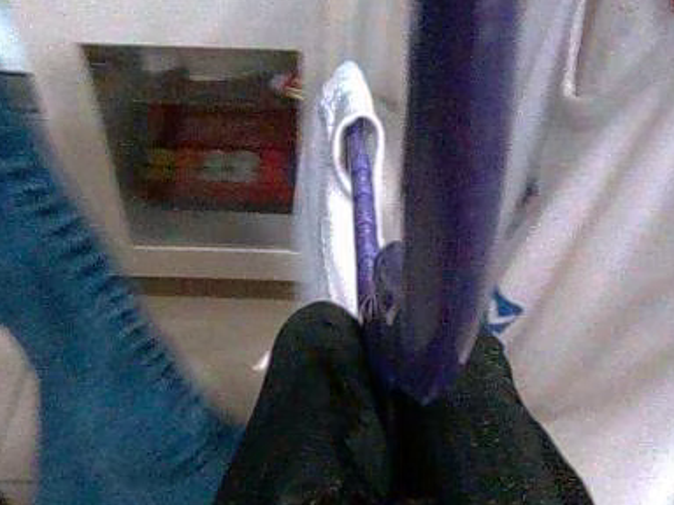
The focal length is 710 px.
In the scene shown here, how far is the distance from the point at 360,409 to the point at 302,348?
0.037ft

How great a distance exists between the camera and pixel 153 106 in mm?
905

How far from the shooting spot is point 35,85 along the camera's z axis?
2.582 ft

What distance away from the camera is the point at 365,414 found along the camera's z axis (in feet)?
0.22

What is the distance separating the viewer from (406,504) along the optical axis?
0.203 ft

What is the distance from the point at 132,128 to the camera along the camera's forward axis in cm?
92.9

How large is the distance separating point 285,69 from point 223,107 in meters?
0.11

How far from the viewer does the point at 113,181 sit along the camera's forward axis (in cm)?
88.0

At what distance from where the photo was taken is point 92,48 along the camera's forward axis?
0.78 meters

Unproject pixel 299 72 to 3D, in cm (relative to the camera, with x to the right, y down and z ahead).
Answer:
(-4.1, -19.5, 77.3)

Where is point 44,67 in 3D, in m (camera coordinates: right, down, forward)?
(-0.317, -0.200, 0.767)

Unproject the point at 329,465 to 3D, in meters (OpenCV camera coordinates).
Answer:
(-0.001, 0.019, 0.061)

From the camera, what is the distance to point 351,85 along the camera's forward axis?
160 millimetres

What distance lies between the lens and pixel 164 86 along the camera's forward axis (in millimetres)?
846
